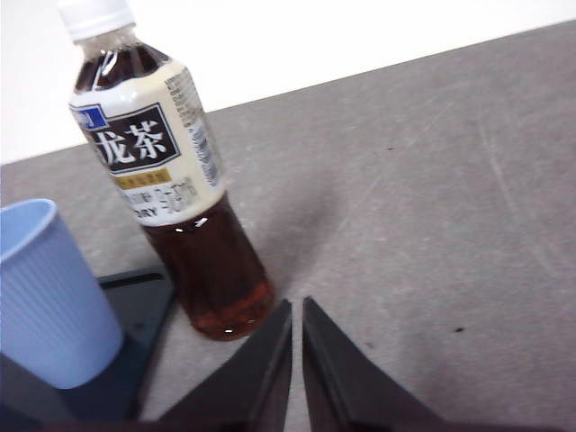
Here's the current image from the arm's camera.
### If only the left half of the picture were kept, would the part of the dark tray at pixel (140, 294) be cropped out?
No

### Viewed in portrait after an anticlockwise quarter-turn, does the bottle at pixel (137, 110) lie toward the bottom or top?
Bottom

